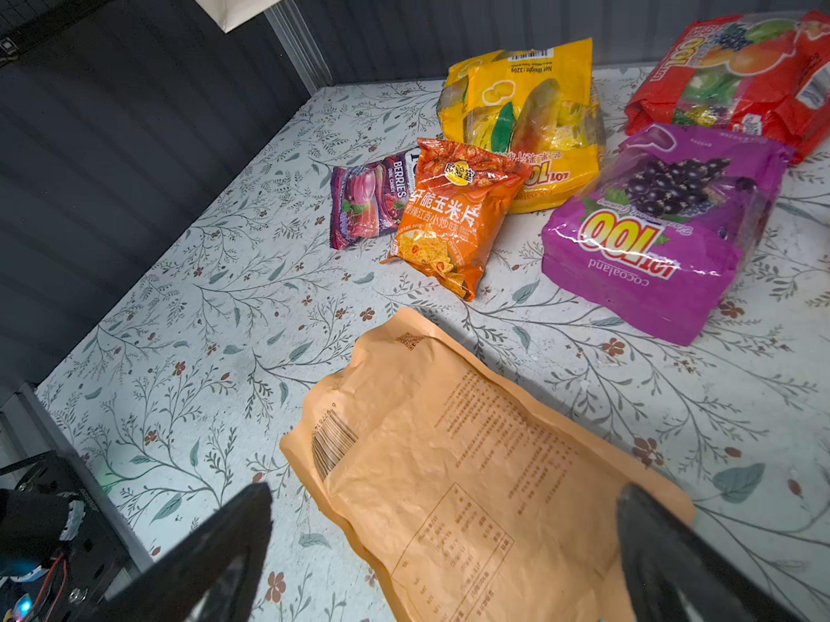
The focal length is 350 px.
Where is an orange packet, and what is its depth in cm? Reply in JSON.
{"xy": [470, 182], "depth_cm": 34.5}
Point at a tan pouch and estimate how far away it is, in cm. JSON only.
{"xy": [467, 489], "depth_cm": 23.8}
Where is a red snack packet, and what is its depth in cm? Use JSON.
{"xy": [768, 74], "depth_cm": 29.7}
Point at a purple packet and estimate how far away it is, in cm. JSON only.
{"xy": [650, 242], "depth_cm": 24.4}
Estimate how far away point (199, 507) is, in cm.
32.3
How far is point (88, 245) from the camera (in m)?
0.546
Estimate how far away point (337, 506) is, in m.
0.257
